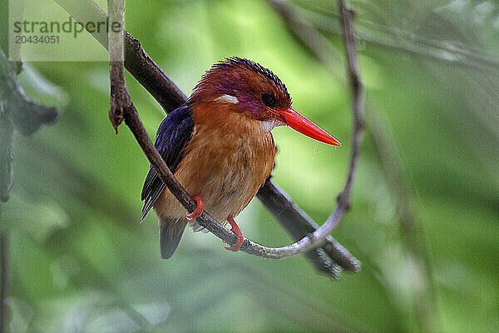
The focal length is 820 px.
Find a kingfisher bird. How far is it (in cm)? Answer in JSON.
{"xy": [222, 146], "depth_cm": 31.8}
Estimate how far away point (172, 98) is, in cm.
33.8
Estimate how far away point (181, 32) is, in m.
0.421
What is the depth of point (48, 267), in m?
0.459
